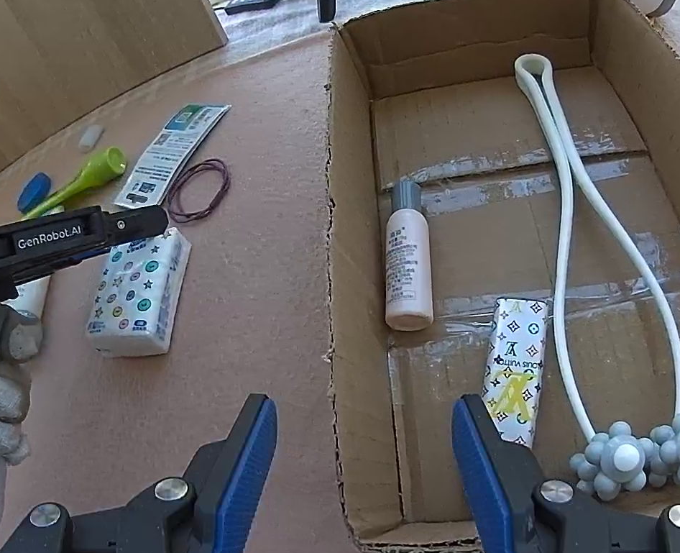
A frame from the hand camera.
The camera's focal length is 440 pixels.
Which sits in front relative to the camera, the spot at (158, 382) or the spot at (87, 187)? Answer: the spot at (158, 382)
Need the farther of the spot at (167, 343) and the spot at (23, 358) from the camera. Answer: the spot at (167, 343)
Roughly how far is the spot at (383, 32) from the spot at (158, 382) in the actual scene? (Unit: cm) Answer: approx. 24.1 centimeters
